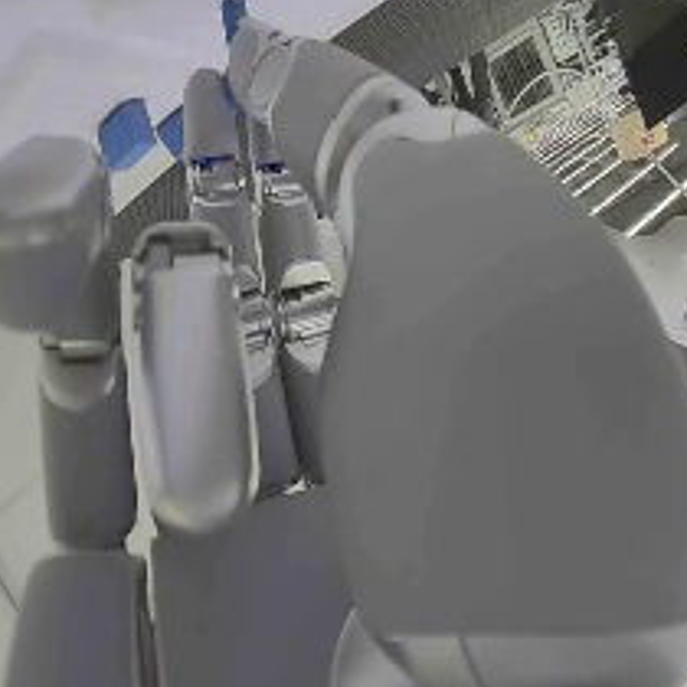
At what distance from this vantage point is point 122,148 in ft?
0.547

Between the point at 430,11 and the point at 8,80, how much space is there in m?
0.278

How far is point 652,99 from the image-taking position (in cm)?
188.1

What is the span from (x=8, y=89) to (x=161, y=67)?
6.4cm

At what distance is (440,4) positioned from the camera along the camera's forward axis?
27.9cm

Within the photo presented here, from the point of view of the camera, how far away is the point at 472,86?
25.48 inches

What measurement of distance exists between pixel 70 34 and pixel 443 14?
293 millimetres

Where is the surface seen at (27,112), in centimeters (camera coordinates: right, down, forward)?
(-11.7, -6.0, 12.8)

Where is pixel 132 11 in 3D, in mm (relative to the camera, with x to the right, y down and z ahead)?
(-69, -80, 114)

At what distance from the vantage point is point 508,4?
0.377 meters

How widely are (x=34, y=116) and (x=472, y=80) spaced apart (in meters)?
0.665

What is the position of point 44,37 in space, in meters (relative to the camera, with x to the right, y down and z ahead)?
(-0.091, -0.067, 0.101)

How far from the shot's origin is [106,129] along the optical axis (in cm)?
16.5

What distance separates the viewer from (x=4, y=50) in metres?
0.094

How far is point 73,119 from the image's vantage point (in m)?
0.150

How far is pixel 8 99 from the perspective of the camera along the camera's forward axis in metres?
0.115
